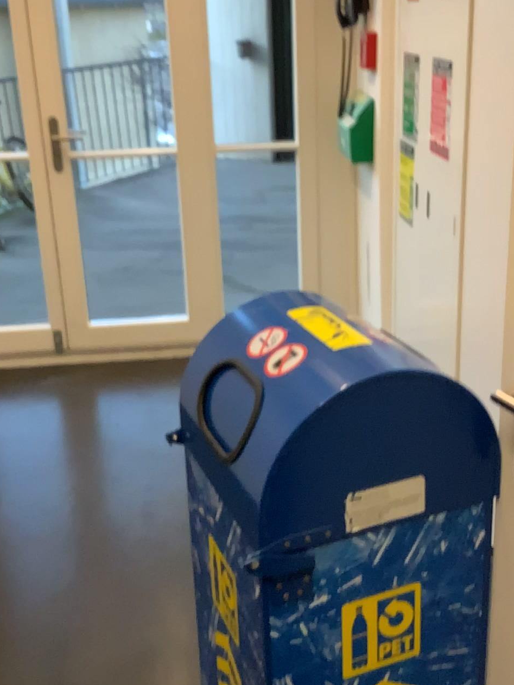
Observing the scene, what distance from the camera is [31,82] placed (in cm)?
358

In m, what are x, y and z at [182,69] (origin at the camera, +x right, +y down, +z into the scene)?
(-0.31, -1.13, 3.56)

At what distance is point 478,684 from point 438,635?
0.48ft

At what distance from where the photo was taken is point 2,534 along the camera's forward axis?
278cm

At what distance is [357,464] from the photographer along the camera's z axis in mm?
1177

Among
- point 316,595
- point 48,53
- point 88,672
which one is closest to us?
point 316,595

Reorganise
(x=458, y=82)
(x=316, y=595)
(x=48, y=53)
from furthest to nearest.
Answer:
(x=48, y=53) → (x=458, y=82) → (x=316, y=595)

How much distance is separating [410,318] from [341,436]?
2092 millimetres

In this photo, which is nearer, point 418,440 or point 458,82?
point 418,440

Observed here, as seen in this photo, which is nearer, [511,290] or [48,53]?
[511,290]

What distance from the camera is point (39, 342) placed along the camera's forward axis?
4.05m

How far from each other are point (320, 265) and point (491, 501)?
274cm

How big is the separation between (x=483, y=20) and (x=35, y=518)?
2017 mm

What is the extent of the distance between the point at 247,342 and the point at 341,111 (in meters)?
2.58

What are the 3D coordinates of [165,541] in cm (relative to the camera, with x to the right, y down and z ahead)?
(-28, 61, 271)

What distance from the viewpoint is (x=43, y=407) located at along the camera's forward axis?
3.66m

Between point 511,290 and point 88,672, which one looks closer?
point 511,290

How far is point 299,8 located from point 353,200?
83cm

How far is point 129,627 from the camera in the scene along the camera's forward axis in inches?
92.2

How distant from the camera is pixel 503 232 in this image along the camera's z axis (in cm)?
222

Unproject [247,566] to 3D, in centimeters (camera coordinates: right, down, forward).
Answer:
(-1, 31, 122)

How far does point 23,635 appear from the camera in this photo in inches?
91.9

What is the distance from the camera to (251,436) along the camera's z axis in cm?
118
